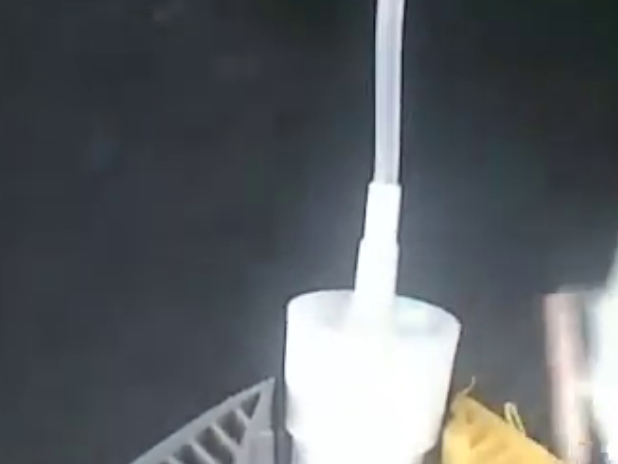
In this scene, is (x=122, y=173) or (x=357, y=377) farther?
(x=122, y=173)

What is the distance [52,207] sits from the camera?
8.21 inches

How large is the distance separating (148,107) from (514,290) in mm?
93

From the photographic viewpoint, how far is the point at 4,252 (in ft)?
0.704

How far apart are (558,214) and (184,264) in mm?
89

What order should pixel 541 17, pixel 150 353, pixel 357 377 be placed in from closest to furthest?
1. pixel 357 377
2. pixel 541 17
3. pixel 150 353

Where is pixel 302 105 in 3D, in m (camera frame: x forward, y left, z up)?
(0.192, 0.001, 0.028)

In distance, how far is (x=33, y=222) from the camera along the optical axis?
21.1 centimetres

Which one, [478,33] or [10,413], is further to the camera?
[10,413]

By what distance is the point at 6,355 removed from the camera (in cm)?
22.5

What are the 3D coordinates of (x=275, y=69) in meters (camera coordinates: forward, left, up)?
(0.190, 0.007, 0.035)

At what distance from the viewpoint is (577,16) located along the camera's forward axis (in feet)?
0.581

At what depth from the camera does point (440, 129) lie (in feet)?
0.621

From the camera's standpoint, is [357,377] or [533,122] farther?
[533,122]

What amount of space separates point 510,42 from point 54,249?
11.7 centimetres

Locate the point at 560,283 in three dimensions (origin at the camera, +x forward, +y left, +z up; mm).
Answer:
(197, -59, -12)

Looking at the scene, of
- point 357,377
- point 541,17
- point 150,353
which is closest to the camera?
point 357,377

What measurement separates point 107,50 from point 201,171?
3.3cm

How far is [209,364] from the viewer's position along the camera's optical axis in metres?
0.218

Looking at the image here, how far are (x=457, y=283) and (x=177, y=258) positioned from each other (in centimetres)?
6.7

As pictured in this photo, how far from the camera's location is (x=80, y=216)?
0.208 m

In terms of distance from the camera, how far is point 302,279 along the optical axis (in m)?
0.206
